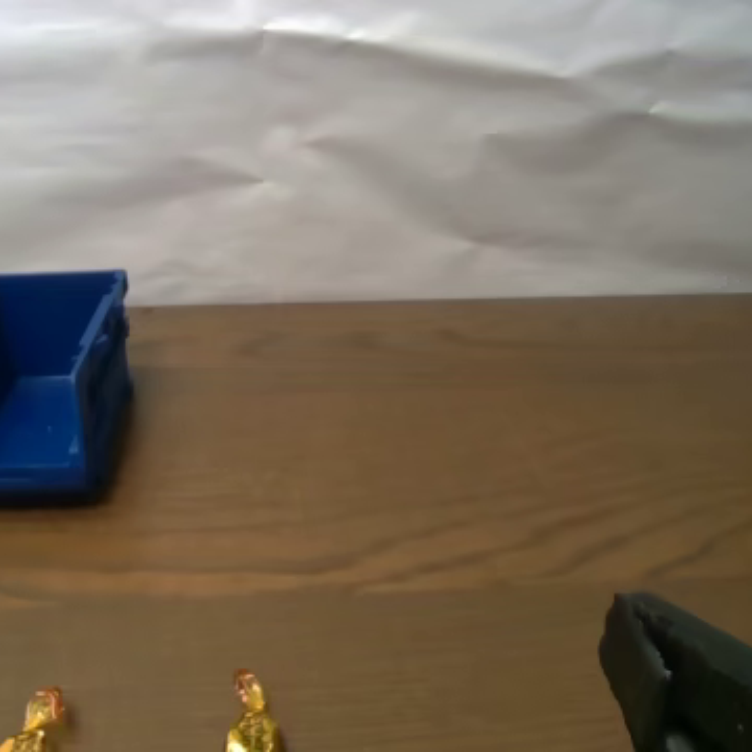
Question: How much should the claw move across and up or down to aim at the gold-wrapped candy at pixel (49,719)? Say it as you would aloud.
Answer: left ten centimetres, down sixteen centimetres

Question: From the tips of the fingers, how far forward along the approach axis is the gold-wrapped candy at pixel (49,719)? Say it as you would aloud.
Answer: nine centimetres

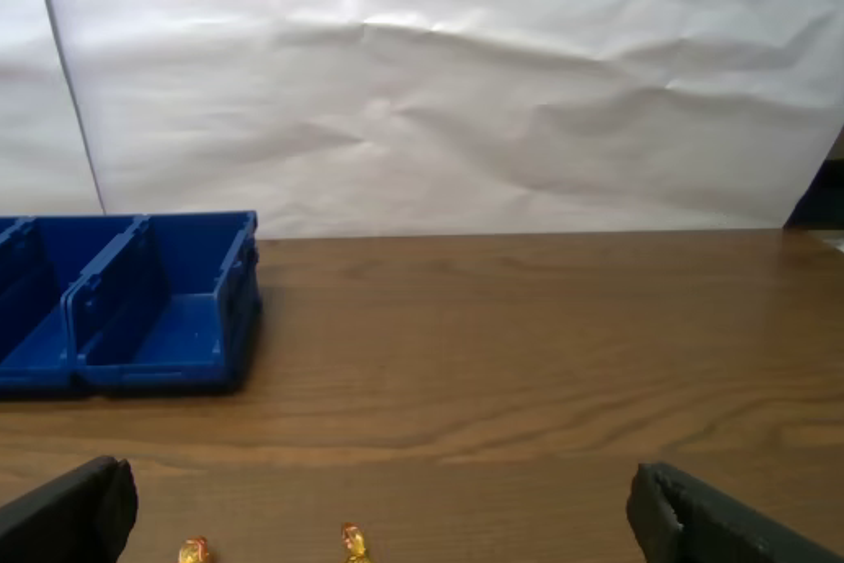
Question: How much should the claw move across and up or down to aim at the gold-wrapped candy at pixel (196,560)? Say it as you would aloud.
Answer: left ten centimetres, down sixteen centimetres

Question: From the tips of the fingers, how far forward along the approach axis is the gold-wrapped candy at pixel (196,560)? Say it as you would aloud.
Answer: nine centimetres

